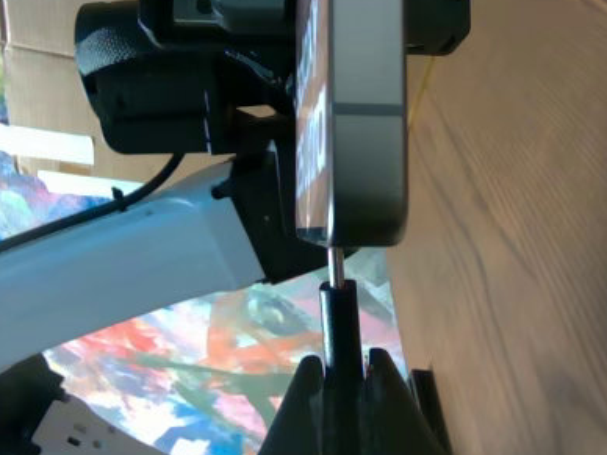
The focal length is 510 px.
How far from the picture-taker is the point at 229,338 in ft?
3.555

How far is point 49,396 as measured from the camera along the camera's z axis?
1.113 ft

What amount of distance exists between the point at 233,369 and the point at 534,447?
2.828ft

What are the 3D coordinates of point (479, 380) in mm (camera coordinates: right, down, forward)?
(155, 135, 443)

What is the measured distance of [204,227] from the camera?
0.811ft

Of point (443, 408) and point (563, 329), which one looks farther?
point (443, 408)

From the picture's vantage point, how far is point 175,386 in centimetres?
118.1

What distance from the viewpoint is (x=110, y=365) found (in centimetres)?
114.7

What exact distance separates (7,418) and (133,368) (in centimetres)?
88.6

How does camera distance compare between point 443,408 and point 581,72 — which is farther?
point 443,408

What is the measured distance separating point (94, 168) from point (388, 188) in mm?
852

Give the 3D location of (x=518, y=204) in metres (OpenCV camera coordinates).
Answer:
(0.183, -0.020, 0.420)

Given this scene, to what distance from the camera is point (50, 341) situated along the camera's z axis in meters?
0.272

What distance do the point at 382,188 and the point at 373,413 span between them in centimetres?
3.4

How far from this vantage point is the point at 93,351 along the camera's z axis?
1.123 meters

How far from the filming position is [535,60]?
424 mm

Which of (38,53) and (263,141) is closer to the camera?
(263,141)
